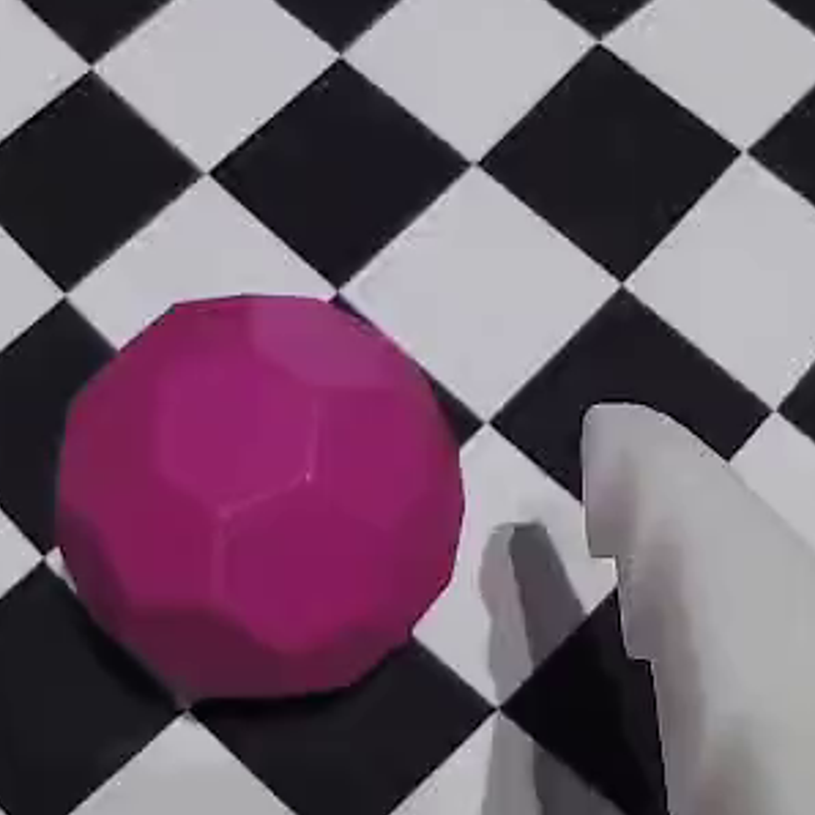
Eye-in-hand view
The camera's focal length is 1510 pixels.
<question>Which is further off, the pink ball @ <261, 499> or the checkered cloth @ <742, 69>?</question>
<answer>The checkered cloth</answer>
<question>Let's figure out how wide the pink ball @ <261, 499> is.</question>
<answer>3.3 cm</answer>
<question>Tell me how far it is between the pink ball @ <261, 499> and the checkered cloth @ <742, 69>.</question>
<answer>8.2 cm</answer>
